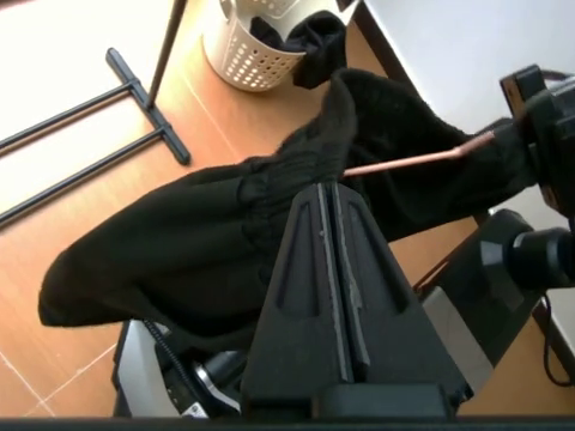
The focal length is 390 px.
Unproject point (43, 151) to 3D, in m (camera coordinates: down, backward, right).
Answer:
(-0.174, -1.076, -0.660)

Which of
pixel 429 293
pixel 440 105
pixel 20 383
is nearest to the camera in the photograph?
pixel 429 293

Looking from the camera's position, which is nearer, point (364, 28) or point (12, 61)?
point (12, 61)

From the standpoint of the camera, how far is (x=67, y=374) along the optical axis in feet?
3.316

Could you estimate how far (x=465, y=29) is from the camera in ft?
4.543

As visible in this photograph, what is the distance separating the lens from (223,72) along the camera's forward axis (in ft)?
4.264

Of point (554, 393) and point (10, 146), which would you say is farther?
point (554, 393)

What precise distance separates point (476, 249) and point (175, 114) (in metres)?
1.014

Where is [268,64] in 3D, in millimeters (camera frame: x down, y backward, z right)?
(-450, -1164, -54)

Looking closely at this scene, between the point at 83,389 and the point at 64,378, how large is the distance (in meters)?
0.055

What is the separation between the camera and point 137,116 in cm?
120.4

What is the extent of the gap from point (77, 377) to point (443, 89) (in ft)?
5.290

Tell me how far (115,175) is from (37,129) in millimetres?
225

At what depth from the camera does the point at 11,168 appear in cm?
103.6

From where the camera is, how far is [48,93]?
1102mm

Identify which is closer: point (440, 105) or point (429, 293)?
point (429, 293)

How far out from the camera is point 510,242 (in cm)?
57.7

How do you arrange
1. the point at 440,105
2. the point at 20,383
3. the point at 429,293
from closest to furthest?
the point at 429,293
the point at 20,383
the point at 440,105

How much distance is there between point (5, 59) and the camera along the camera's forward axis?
3.519 ft

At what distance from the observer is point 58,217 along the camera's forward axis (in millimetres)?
1065

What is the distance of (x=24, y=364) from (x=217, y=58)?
1013 mm

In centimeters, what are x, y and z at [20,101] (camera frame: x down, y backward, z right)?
(-30.9, -107.0, -71.8)

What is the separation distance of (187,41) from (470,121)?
3.719 ft
